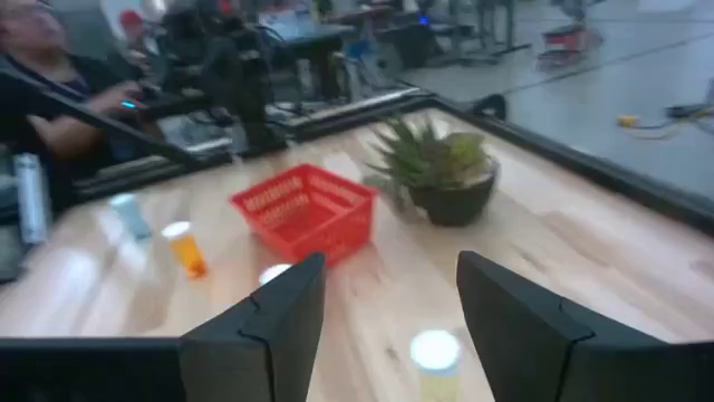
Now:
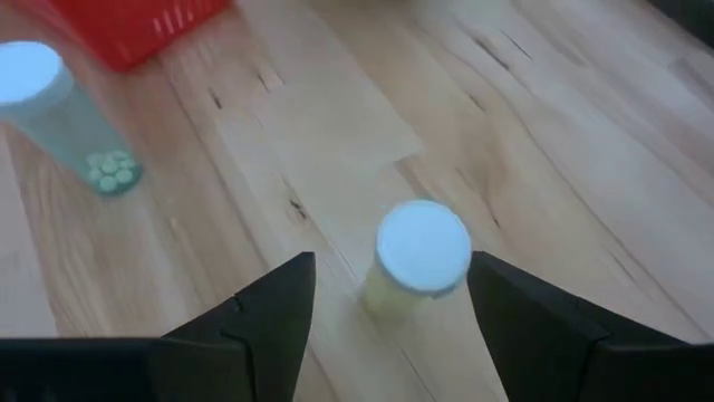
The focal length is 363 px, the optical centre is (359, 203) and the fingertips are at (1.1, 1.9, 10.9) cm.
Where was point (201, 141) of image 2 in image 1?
[343, 314]
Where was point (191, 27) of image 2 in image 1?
[347, 254]
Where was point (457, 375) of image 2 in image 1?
out of view
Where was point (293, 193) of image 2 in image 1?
[390, 345]
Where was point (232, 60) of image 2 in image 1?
[365, 271]
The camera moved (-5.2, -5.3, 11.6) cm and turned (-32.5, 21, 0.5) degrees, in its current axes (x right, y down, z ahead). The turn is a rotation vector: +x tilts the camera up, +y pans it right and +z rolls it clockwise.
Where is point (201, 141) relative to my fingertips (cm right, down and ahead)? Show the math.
Same point in image 1: (343, 314)
Lens distortion: small
Without the rotation = (343, 314) rotated by (32.5, -21, -0.5) degrees = (198, 101)
Parallax in y = 101 − 141 = -40 px
Pixels from centre = 101 − 203 = -102 px
Depth = (focal length × move down − pixels from centre × move ahead) ÷ parallax = (363 × (-5.3) − (-102) × 11.6) ÷ (-40) = (-1923.9 − (-1183.2)) ÷ (-40) = -740.7 ÷ (-40) = 18.5 cm
Right of the camera = (x − centre x) × depth ÷ focal length = (201 − 359) × 18.5 ÷ 363 = -8.1 cm
Down from the camera = (y − centre y) × depth ÷ focal length = (141 − 203) × 18.5 ÷ 363 = -3.2 cm
Offset = (right, down, depth) − fingertips = (-8.1, -3.2, 18.5) − (1.1, 1.9, 10.9) = (-9.2, -5.1, 7.6) cm
Is that point where the fingertips would close? no
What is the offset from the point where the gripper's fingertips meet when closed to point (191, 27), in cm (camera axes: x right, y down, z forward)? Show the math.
Same point in image 1: (347, 254)
Lens distortion: small
Without the rotation = (347, 254) rotated by (32.5, -21, -0.5) degrees = (193, 30)
Parallax in y = 30 − 27 = 3 px, too small to triangulate
Depth ≈ 20.4 cm
Right of the camera = (x − centre x) × depth ÷ focal length = (191 − 359) × 20.4 ÷ 363 = -9.4 cm
Down from the camera = (y − centre y) × depth ÷ focal length = (27 − 203) × 20.4 ÷ 363 = -9.9 cm
Offset = (right, down, depth) − fingertips = (-9.4, -9.9, 20.4) − (1.1, 1.9, 10.9) = (-10.5, -11.8, 9.5) cm
Is that point where the fingertips would close? no
